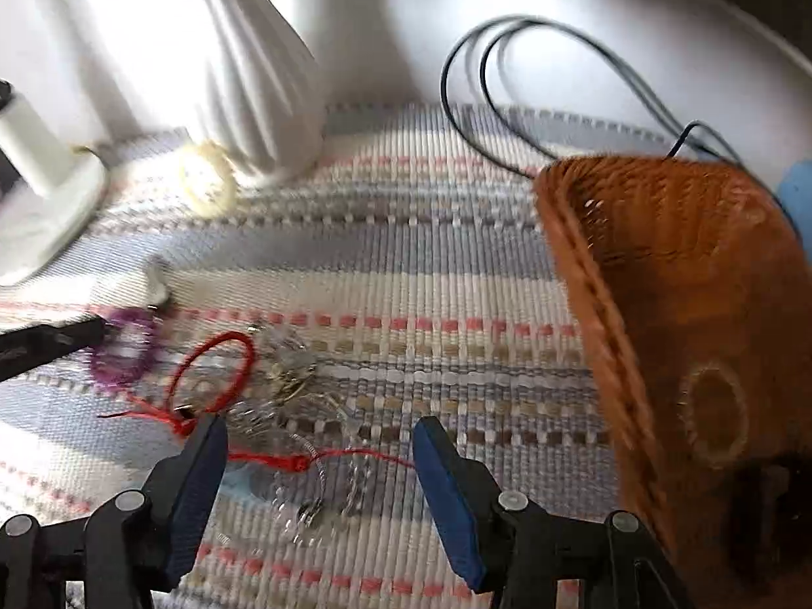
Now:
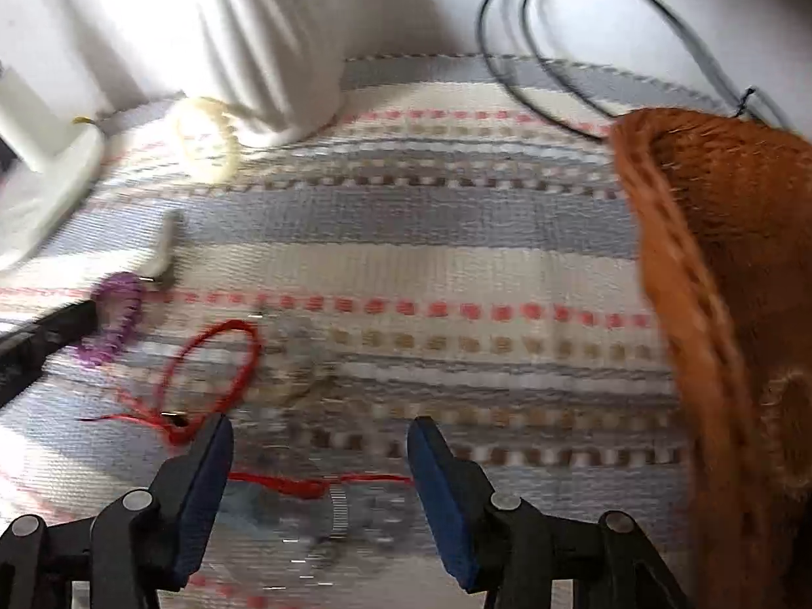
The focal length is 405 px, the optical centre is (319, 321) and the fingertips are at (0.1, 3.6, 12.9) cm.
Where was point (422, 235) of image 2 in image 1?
[387, 264]
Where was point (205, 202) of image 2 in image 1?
[204, 233]
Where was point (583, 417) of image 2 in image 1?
[519, 406]
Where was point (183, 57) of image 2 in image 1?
[184, 100]
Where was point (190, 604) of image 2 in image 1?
[195, 570]
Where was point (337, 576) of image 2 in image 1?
[322, 537]
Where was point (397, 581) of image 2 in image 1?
[372, 539]
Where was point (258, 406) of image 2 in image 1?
[253, 401]
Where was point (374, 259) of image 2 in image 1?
[348, 284]
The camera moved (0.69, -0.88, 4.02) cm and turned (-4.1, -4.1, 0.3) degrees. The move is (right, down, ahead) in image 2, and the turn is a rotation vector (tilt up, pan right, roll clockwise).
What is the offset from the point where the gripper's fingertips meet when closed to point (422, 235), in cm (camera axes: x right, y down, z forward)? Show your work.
Same point in image 1: (387, 264)
Lens distortion: small
Without the rotation = (387, 264) rotated by (4.1, 4.1, -0.3) degrees = (418, 233)
Shift in x = 418 - 422 = -4 px, too small to triangulate
Estimated depth ≈ 17.6 cm
Right of the camera ≈ 4.7 cm
Down from the camera ≈ -3.9 cm
Offset = (right, down, depth) - fingertips = (4.7, -3.9, 17.6) - (0.1, 3.6, 12.9) = (4.6, -7.5, 4.7) cm
Would closing now pinch that exact spot? no
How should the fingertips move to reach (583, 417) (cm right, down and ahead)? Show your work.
Same point in image 1: (519, 406)
Lens distortion: too large to triangulate
Estimated depth ≈ 12.5 cm
Right of the camera ≈ 9.9 cm
Down from the camera ≈ 3.6 cm
Offset = (right, down, depth) - fingertips = (9.9, 3.6, 12.5) - (0.1, 3.6, 12.9) = (9.8, 0.0, -0.4) cm
Would closing now pinch that exact spot? no
